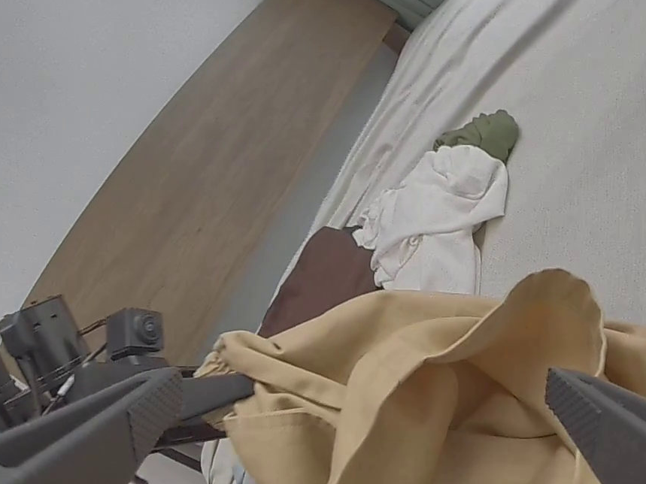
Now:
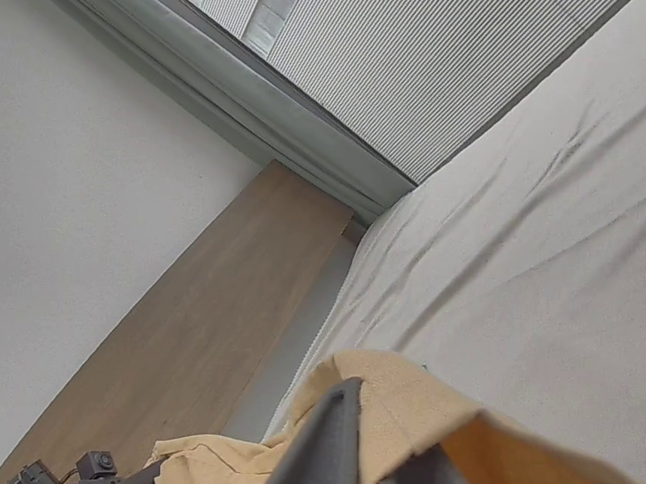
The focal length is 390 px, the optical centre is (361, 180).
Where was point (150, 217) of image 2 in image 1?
[174, 23]
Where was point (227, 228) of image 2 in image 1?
[259, 28]
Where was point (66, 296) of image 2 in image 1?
[87, 111]
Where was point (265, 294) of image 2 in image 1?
[304, 95]
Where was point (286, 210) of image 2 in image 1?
[324, 11]
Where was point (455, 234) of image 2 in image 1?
out of view
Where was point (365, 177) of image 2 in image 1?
out of view
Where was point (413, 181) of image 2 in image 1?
out of view
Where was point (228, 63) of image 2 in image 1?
out of view
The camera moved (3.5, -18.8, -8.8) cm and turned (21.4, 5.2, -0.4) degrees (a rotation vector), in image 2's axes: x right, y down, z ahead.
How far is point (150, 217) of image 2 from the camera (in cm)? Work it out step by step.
Match in image 1: (174, 23)
Lens distortion: too large to triangulate
Depth by eye ≈ 119.2 cm
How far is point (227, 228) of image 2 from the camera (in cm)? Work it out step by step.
Match in image 1: (259, 28)
Lens distortion: too large to triangulate
Depth by eye ≈ 126.2 cm
